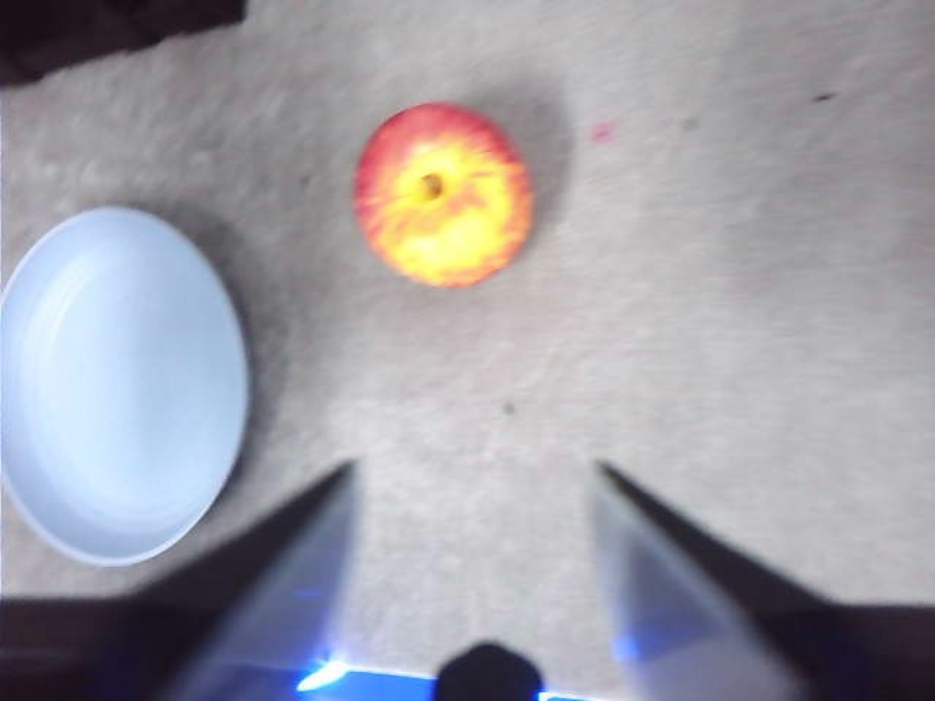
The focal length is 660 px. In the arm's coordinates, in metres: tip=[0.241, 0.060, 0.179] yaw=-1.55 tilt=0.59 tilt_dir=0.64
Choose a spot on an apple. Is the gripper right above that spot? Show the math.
Apple: pixel (443, 193)
Where the gripper would land: (616, 443)
Gap right in the picture ~ -0.056 m
Gap up in the picture ~ 0.098 m
Picture right, in the arm's axes = (cos(yaw), sin(yaw)) = (cos(-1.55), sin(-1.55)) = (0.021, -1.000)
Picture up, in the arm's axes = (-sin(yaw), cos(yaw)) = (1.000, 0.021)
Move = gap right * picture right + gap up * picture up = -0.056 * (0.021, -1.000) + 0.098 * (1.000, 0.021) = (0.097, 0.058) m
Goal = tip + move = (0.241, 0.060) + (0.097, 0.058) = (0.338, 0.118) m
Distance to move = sqrt(0.097**2 + 0.058**2) = 0.113 m
Lined up (within 0.02 m)? 0.113 >= 0.02, so no
